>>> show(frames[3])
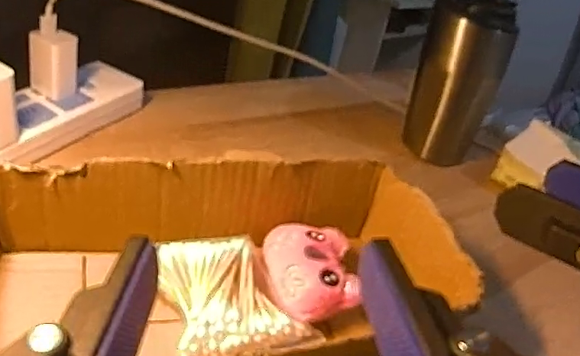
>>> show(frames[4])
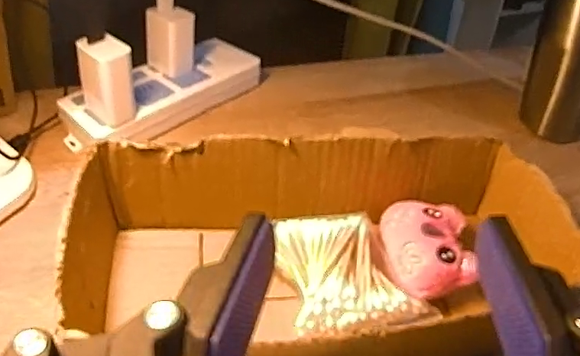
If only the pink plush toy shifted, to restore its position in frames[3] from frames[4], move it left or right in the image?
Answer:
left
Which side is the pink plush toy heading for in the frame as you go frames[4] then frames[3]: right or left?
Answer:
left
